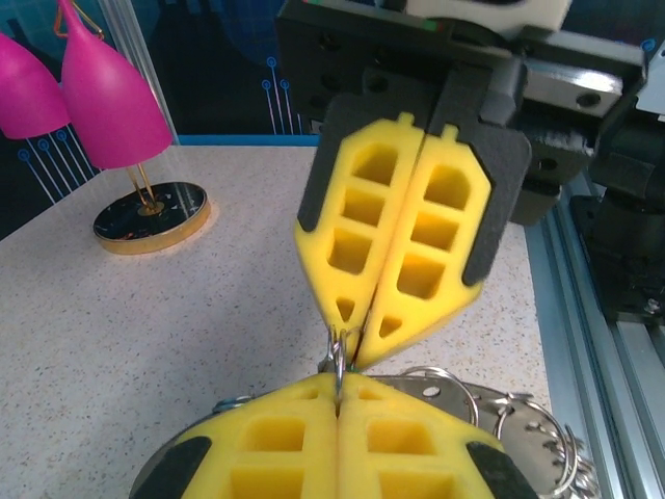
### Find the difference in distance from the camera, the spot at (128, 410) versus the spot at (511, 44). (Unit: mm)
220

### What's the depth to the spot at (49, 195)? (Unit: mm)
644

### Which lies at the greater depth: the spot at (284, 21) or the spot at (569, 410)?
spot at (569, 410)

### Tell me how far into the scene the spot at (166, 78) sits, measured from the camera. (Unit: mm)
790

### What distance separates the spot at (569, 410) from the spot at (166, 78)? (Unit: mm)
838

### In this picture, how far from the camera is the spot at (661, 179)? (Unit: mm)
322

